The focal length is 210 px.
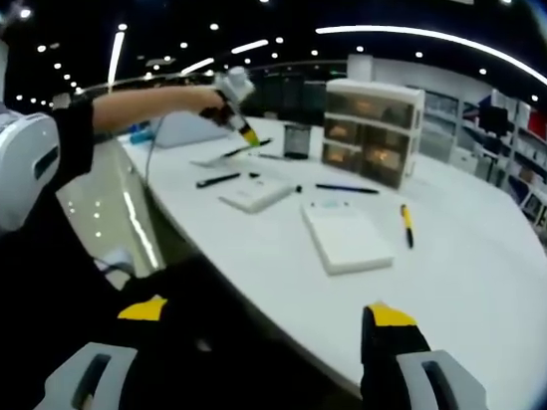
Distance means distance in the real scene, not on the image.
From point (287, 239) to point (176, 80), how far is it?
22.720ft

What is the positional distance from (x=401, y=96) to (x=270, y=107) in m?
5.811

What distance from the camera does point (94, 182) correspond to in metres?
2.541

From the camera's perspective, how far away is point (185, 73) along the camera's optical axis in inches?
202.34

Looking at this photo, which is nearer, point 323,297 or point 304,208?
point 323,297

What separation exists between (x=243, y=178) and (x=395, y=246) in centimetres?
32.8

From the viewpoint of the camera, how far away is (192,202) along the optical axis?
13.88 inches

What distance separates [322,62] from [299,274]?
234.46 inches

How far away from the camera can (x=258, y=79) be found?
211.55 inches

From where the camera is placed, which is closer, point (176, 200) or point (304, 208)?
point (304, 208)

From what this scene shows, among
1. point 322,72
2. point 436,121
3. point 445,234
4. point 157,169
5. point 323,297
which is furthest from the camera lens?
point 322,72

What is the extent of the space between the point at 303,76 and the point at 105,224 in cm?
555.6

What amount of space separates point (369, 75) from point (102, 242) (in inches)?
235.26

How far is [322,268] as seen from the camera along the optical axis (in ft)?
0.741

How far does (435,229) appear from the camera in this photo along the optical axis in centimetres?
29.3

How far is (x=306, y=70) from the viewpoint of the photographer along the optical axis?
4831 millimetres

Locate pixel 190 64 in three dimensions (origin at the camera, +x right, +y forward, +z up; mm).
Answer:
(-2438, 4937, 4227)

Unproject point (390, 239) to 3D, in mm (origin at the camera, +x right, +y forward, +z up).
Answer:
(170, 272, -49)

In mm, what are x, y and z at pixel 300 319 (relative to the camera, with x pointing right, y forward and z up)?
(24, 167, -102)

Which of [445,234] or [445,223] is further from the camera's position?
[445,223]

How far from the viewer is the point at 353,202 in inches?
14.69

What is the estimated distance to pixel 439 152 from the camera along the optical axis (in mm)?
1520

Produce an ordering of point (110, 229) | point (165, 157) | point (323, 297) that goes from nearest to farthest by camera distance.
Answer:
point (323, 297), point (165, 157), point (110, 229)
